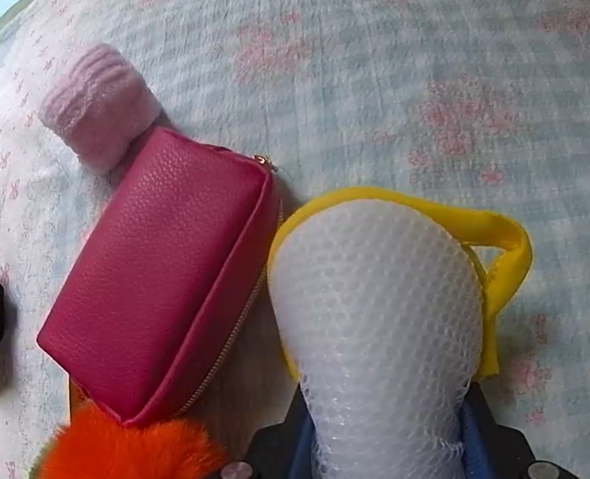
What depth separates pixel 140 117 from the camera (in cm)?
18.6

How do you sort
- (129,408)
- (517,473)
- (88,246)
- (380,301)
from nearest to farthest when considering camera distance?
1. (517,473)
2. (380,301)
3. (129,408)
4. (88,246)

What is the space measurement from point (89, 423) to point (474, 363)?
12.1 centimetres

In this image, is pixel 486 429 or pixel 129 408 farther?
pixel 129 408

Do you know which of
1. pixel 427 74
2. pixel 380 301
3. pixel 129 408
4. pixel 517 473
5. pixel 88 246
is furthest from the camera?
pixel 427 74

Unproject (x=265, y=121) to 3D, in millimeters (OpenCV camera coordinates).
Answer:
(-14, -51, 174)

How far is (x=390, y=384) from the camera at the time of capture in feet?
0.278

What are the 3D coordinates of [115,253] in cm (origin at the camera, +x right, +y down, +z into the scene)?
(-6.2, 0.3, 13.3)

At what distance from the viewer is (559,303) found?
11.5 cm

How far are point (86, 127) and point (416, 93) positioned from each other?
0.481ft

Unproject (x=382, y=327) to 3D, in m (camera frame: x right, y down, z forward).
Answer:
(0.019, 0.020, 0.089)

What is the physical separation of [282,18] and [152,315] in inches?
6.38

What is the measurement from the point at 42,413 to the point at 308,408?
151mm

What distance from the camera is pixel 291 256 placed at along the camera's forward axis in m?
0.104

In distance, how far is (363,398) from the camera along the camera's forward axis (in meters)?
0.085

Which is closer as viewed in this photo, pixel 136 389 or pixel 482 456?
pixel 482 456

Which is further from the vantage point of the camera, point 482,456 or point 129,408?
point 129,408

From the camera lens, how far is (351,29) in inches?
7.23

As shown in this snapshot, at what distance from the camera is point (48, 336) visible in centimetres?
12.3

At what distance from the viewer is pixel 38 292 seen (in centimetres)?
18.5

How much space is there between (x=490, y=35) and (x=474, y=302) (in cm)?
13.9

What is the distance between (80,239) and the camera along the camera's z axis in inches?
7.30

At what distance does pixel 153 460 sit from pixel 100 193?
0.436 feet
